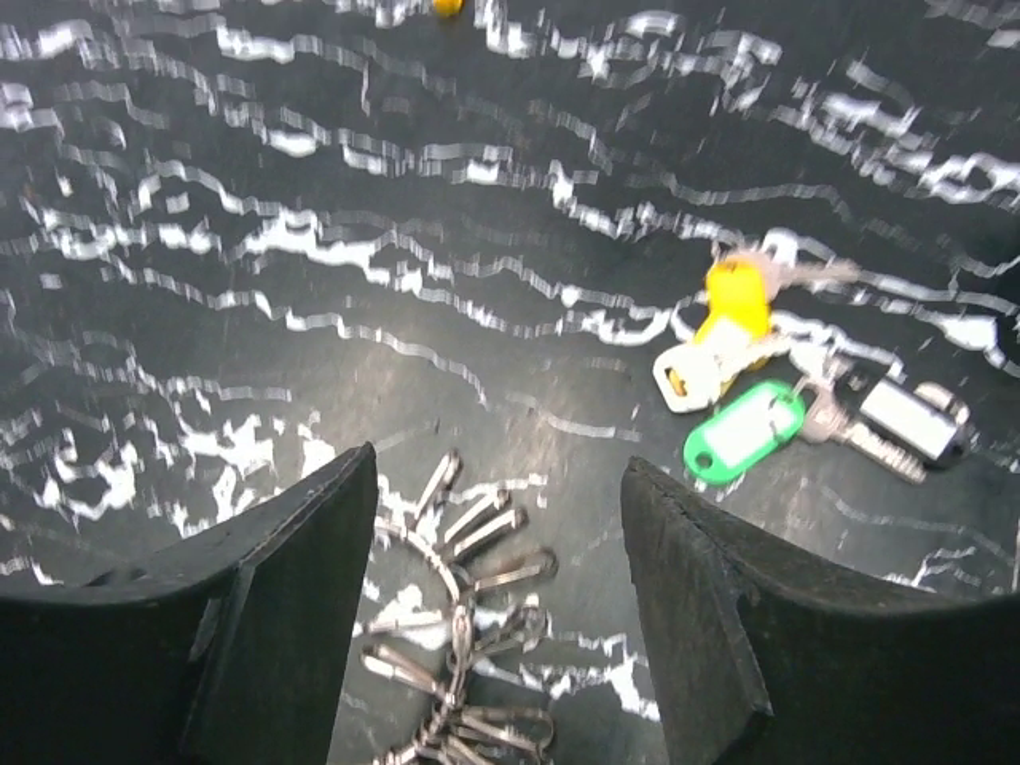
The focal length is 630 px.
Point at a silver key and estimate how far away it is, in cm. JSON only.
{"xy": [826, 421], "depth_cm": 22.8}
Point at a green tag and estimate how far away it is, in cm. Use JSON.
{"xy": [762, 418], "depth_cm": 22.8}
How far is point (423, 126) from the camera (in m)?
0.310
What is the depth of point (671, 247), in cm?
26.7
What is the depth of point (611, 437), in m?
0.237
